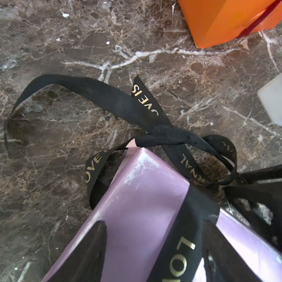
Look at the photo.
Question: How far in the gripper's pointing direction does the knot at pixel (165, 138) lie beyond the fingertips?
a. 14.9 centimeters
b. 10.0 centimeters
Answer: b.

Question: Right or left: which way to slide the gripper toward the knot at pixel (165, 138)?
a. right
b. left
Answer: a.

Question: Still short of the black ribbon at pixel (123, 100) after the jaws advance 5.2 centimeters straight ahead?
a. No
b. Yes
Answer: b.

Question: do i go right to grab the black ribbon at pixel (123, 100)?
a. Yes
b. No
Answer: b.

